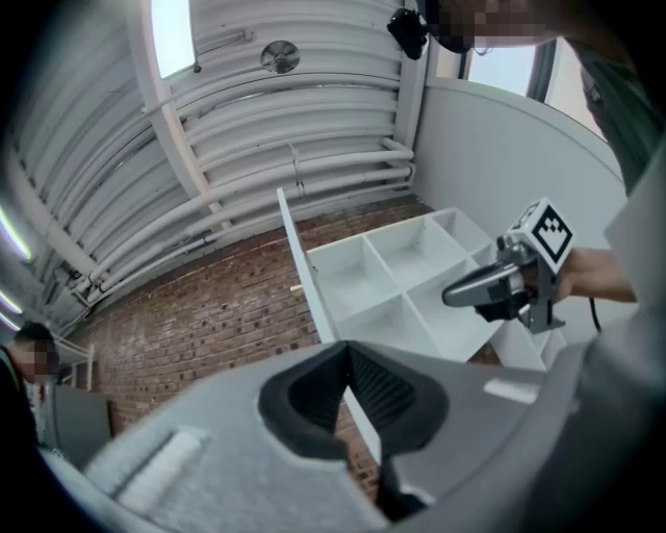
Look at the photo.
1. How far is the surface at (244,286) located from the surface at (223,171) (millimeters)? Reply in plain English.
In the real scene, the surface at (244,286) and the surface at (223,171) are separated by 982 mm, point to point.
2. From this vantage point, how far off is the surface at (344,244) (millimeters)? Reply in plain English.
Relative to the camera, the surface at (344,244) sits at a depth of 691 mm.
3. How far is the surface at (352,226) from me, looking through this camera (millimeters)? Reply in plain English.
From where the picture was taken, the surface at (352,226) is about 1222 mm away.
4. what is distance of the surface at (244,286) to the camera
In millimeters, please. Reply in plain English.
The z-distance from the camera to the surface at (244,286) is 944 mm.
